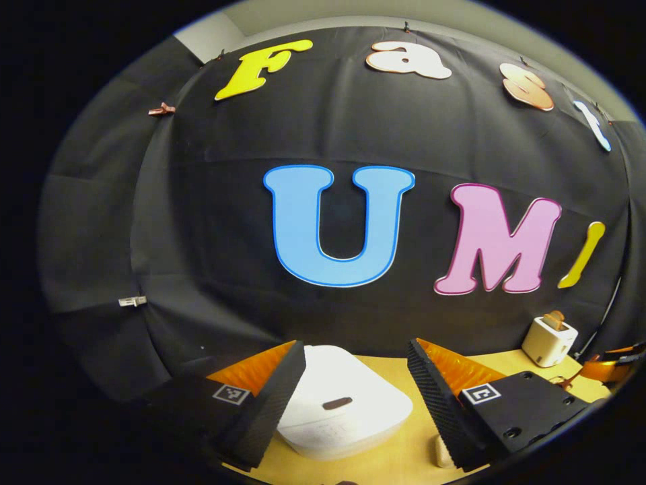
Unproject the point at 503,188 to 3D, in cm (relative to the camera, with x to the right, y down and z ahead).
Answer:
(41.8, -15.4, 36.2)

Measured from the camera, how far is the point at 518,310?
0.422 meters

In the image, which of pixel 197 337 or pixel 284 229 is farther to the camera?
pixel 197 337

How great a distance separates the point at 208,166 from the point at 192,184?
8.7 cm

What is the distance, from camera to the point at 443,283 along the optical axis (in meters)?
0.458

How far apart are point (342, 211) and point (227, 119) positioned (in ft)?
1.500

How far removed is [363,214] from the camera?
461mm

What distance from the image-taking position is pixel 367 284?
504mm

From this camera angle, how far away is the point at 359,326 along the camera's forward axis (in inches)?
21.68

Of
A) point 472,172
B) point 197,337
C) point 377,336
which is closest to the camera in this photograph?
point 472,172

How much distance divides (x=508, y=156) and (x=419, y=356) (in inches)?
22.00

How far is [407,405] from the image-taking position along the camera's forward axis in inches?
9.36

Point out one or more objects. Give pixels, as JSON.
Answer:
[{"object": "rice cooker", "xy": [342, 411]}]

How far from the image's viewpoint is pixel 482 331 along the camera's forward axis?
0.469 m

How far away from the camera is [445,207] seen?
412 mm

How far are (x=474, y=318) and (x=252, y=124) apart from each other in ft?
2.826

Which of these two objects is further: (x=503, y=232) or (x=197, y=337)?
(x=197, y=337)

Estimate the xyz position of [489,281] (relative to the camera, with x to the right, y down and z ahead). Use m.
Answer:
(0.424, 0.115, 0.424)
